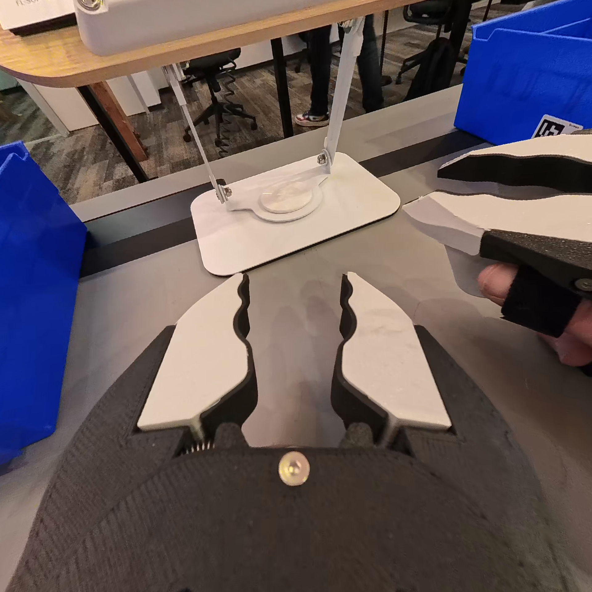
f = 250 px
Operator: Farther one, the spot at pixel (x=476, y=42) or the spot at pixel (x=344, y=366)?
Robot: the spot at pixel (x=476, y=42)
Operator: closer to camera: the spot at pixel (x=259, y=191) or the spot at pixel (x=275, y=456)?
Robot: the spot at pixel (x=275, y=456)
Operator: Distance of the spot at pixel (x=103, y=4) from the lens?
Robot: approx. 12.2 cm
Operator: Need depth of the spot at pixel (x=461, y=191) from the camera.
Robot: approx. 28.0 cm
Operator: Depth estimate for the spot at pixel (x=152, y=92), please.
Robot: approx. 285.8 cm
